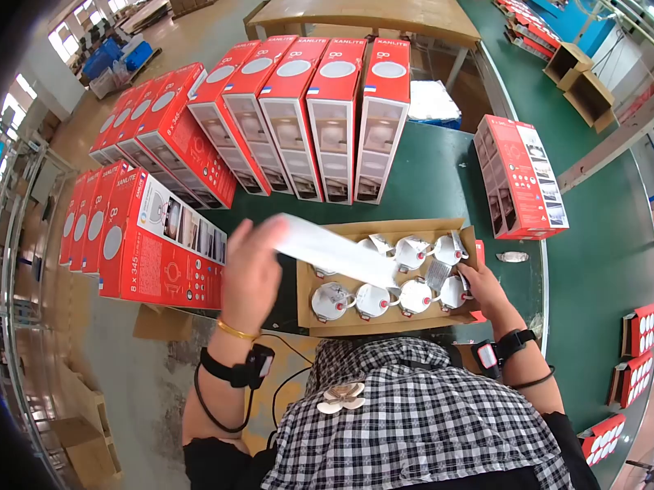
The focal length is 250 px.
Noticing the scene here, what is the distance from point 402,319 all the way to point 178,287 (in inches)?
15.62

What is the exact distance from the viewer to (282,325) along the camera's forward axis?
0.521 meters

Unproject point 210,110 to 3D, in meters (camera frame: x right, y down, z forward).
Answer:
(-0.185, -0.202, 0.315)

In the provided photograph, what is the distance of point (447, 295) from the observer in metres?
0.416

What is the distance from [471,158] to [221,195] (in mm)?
668

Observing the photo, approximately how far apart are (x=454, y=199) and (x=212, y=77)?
592 mm

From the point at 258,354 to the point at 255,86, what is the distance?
1.236 ft

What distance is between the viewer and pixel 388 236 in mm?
462

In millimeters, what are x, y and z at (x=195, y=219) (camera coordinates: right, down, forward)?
(-255, -49, 437)

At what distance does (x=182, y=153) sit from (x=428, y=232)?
49.1cm

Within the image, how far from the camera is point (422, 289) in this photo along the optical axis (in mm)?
423

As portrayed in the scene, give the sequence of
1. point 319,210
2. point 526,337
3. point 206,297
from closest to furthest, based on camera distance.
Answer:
point 526,337 < point 206,297 < point 319,210

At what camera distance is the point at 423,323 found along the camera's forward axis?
42.8 cm

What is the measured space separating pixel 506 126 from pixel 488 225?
0.912 feet

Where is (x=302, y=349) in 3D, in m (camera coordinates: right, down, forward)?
(-0.139, 0.538, 1.224)

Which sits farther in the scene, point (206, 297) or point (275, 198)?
point (275, 198)

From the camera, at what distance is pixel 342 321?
1.437 feet

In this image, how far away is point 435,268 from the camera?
1.381ft

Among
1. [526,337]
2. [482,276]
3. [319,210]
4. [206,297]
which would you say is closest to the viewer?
[526,337]

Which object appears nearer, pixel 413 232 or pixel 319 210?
pixel 413 232

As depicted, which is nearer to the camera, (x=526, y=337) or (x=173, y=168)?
(x=526, y=337)

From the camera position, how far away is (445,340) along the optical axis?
48.1 cm

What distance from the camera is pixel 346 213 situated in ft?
1.915
